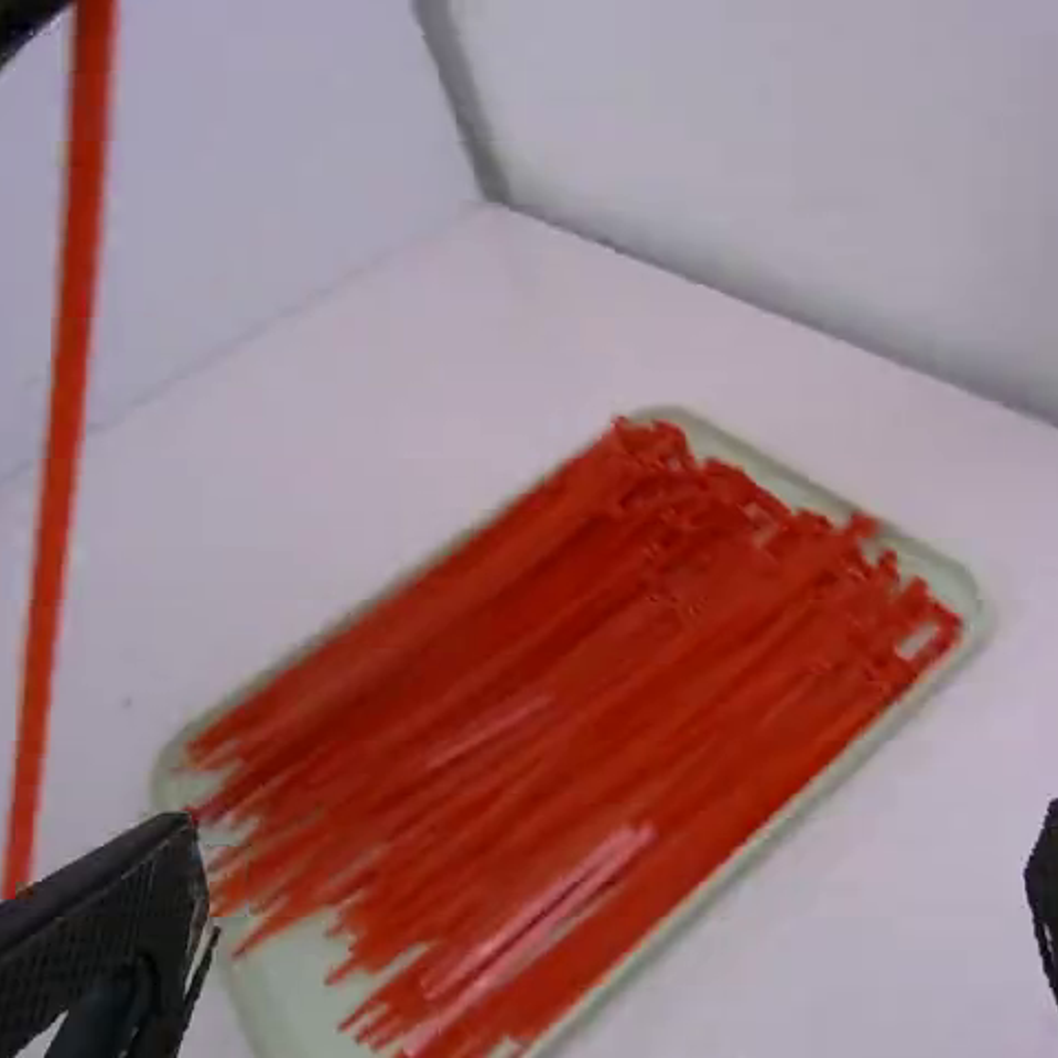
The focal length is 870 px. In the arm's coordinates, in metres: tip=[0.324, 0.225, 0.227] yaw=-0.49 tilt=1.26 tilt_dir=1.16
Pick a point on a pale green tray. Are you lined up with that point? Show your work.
Pale green tray: pixel (289, 1012)
Spot straight below the gripper: below the image
Gap right in the image: about -0.203 m
Gap up in the image: about 0.073 m
Image right, in the arm's axes = (cos(yaw), sin(yaw)) = (cos(-0.49), sin(-0.49)) = (0.882, -0.471)
Image up, in the arm's axes = (-sin(yaw), cos(yaw)) = (0.471, 0.882)
Move = gap right * image right + gap up * image up = -0.203 * (0.882, -0.471) + 0.073 * (0.471, 0.882) = (-0.145, 0.160) m
Goal = tip + move = (0.324, 0.225) + (-0.145, 0.160) = (0.179, 0.385) m
Length of the move = sqrt((-0.145)^2 + 0.160^2) = 0.216 m
Lined up (within 0.02 m)? 0.216 >= 0.02, so no
